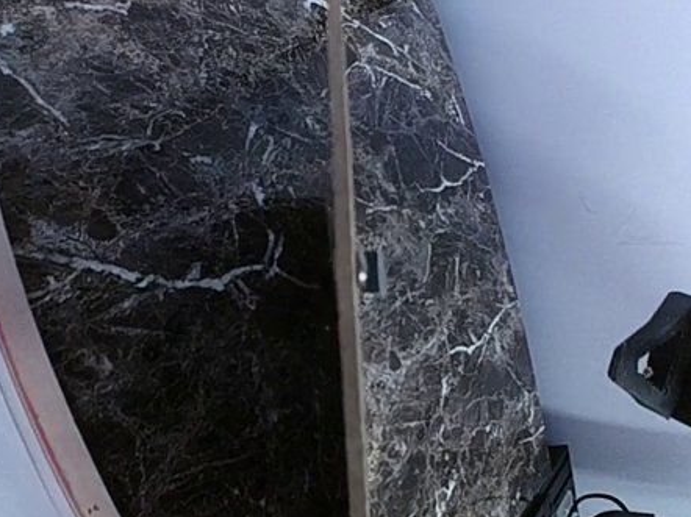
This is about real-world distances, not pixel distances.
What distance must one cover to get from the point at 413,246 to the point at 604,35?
1.350 feet

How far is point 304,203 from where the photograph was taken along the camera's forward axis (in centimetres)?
36.8

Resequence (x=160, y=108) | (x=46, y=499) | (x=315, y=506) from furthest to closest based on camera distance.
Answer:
(x=315, y=506) → (x=160, y=108) → (x=46, y=499)

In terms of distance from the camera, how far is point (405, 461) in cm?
39.5

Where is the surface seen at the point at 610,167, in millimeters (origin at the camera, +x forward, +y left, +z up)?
(616, -334, 116)

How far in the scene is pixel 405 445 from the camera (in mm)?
399

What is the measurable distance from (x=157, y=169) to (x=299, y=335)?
13.5 centimetres

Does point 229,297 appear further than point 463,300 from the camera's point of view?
No

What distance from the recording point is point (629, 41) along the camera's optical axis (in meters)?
0.579

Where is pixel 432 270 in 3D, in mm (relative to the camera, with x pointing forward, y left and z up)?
(486, -79, -11)

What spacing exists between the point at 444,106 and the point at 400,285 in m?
0.258

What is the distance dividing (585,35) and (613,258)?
0.294 metres

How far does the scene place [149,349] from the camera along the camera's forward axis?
0.834ft

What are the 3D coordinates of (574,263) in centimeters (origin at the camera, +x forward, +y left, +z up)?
(65.6, -29.8, -0.5)

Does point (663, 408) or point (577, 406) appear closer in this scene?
point (663, 408)

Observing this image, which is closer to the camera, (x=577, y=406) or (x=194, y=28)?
(x=194, y=28)

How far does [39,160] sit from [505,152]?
0.599 metres

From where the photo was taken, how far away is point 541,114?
2.166 feet

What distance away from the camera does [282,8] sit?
0.397 metres

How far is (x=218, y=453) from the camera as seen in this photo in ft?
0.884

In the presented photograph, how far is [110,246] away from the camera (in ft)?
0.817

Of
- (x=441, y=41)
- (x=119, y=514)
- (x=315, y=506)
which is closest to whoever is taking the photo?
(x=119, y=514)

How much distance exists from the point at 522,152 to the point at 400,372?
1.323 feet
